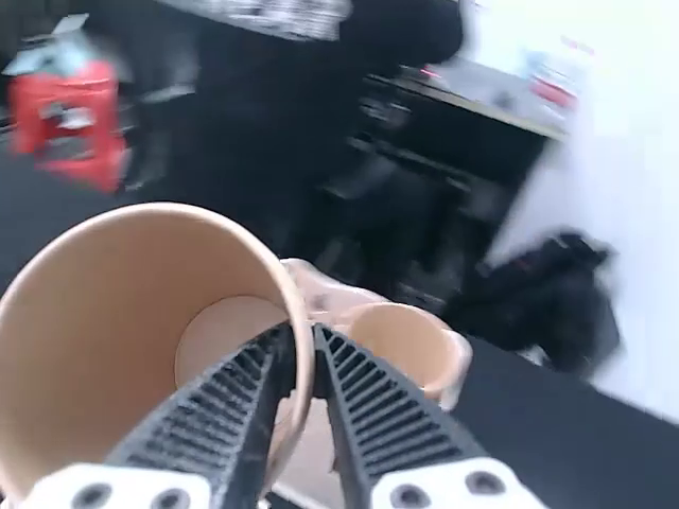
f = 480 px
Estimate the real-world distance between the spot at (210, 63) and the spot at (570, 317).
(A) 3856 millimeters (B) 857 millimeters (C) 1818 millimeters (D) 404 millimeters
B
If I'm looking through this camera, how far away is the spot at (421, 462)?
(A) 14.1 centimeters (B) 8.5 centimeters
B
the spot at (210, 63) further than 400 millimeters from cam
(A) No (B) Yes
B
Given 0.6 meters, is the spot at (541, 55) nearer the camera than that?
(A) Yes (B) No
B
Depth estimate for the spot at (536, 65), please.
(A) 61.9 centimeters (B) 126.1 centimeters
B
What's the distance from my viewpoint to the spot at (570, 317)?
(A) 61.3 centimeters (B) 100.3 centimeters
B
